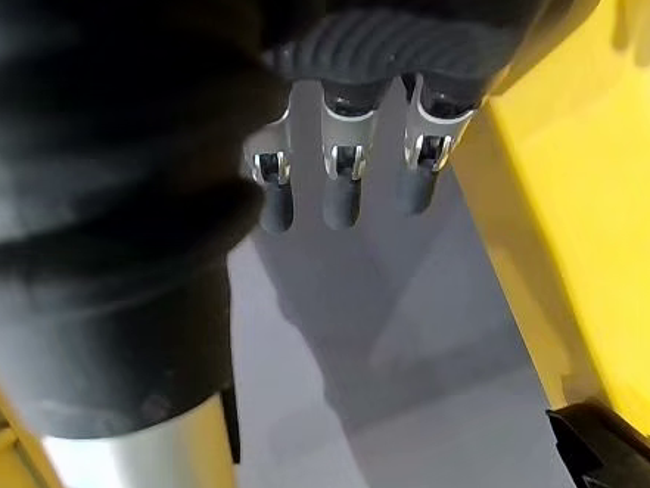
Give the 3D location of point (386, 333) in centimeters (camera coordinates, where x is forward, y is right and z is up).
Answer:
(82.6, 11.5, -16.8)

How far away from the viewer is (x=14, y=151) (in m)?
0.040

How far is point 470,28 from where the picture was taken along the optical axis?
8.1 centimetres

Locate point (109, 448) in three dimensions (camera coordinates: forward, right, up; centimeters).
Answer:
(5.7, -2.9, -2.7)

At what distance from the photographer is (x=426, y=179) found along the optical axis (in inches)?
6.72

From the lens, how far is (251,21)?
5.2cm

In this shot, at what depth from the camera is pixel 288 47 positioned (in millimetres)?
67

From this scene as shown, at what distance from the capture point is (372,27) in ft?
0.256

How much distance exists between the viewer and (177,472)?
62 millimetres

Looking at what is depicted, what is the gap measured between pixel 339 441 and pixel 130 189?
2.987ft

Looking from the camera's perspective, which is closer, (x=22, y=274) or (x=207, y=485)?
(x=22, y=274)

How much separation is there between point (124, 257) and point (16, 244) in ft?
0.034

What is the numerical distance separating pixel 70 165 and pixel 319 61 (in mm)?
51

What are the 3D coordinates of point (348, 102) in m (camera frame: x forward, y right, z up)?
(0.147, 0.007, 0.044)

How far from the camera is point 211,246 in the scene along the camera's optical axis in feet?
0.176

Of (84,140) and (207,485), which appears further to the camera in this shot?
(207,485)

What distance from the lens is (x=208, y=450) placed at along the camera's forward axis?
0.065 metres

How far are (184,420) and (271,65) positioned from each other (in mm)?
49

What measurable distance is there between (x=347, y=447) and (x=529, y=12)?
2.942 feet

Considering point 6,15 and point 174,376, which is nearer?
point 6,15

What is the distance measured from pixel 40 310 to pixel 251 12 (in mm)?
39
